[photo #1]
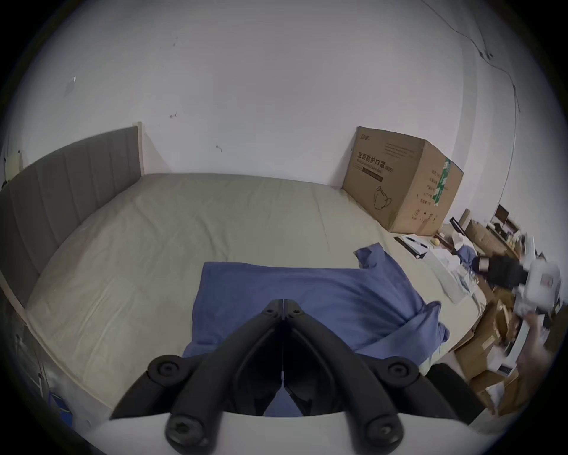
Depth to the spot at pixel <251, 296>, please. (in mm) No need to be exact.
339 millimeters.
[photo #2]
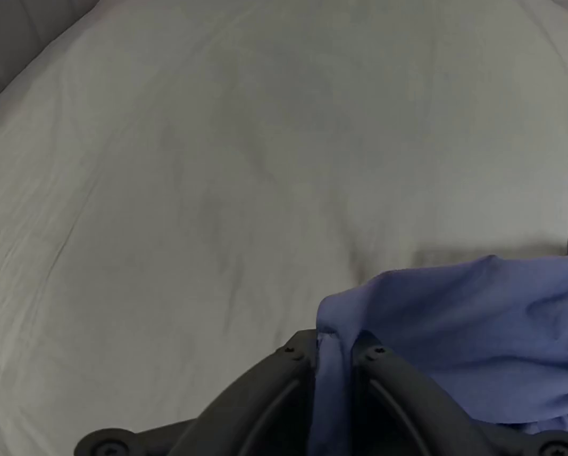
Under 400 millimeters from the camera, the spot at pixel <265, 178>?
Yep.
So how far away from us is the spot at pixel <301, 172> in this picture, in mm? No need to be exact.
214 millimeters.
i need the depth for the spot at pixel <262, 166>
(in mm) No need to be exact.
220 millimeters.
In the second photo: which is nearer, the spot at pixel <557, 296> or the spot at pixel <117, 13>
The spot at pixel <557, 296>.
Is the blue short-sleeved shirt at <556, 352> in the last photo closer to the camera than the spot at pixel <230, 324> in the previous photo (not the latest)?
Yep.
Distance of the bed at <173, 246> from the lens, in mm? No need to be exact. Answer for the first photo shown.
415 millimeters.
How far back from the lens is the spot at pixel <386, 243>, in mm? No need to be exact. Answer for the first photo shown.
646 millimeters.
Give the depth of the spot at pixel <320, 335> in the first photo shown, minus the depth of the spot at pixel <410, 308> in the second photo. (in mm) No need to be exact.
-66 millimeters.
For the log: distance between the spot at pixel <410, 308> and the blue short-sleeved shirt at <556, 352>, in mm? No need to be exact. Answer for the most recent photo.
100 millimeters.
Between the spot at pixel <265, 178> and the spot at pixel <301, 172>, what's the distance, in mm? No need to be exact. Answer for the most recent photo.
27 millimeters.
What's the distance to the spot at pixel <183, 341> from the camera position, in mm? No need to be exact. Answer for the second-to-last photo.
226 millimeters.
